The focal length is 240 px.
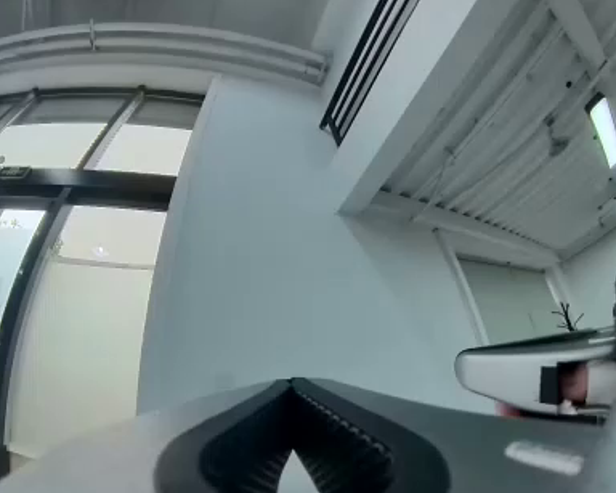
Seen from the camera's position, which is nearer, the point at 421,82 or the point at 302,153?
the point at 421,82

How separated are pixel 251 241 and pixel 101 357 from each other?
1108 mm

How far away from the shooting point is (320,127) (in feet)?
8.514

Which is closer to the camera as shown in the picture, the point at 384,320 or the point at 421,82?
the point at 421,82

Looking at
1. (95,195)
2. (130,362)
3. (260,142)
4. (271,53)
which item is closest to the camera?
(130,362)

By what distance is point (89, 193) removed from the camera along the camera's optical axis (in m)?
1.424

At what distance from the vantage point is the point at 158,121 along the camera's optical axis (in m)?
2.332

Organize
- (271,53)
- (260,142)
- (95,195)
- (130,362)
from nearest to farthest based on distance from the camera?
1. (130,362)
2. (95,195)
3. (260,142)
4. (271,53)

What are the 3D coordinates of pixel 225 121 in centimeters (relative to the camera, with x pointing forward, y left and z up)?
(205.3, 74.8, 118.6)

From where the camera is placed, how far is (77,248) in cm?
123.9

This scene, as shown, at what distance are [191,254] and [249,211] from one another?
0.492m

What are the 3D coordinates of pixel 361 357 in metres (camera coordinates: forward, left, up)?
(1.258, -0.309, -0.613)

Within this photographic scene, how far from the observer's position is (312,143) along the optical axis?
91.77 inches

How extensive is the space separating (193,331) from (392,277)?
1354mm

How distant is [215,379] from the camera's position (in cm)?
91.1

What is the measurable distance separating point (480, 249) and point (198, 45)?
4300 millimetres

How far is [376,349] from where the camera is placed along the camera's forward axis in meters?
1.322

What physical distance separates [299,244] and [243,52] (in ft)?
9.221

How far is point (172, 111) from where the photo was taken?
99.49 inches

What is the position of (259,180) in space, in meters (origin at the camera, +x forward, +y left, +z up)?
(1.734, 0.355, 0.491)

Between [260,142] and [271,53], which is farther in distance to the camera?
[271,53]

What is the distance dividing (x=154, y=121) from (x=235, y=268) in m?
2.339

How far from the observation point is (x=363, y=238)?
5.936ft
